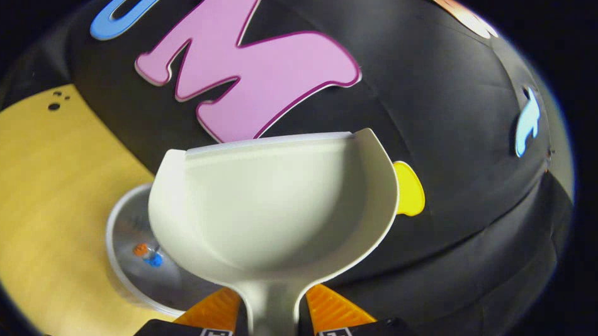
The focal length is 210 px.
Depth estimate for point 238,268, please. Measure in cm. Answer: 13.1
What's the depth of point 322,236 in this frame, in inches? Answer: 5.9
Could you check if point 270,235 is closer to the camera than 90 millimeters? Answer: No
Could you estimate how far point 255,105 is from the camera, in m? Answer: 0.383
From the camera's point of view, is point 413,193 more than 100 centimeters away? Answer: No
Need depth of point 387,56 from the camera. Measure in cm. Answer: 31.9
